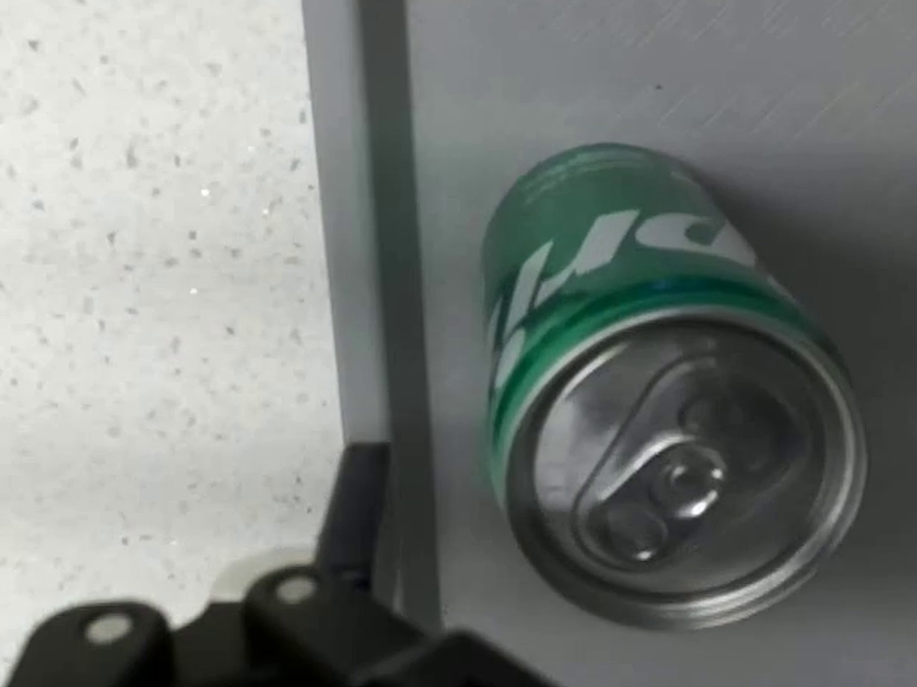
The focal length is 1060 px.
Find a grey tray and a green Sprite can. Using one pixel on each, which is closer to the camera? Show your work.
Grey tray: at (859, 22), depth ~ 23.0 cm
Green Sprite can: at (674, 406), depth ~ 15.3 cm
Compare the depths: 15.3 < 23.0
Closer to the camera: green Sprite can
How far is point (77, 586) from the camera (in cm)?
28.9
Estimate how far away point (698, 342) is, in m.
0.149
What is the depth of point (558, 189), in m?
0.211
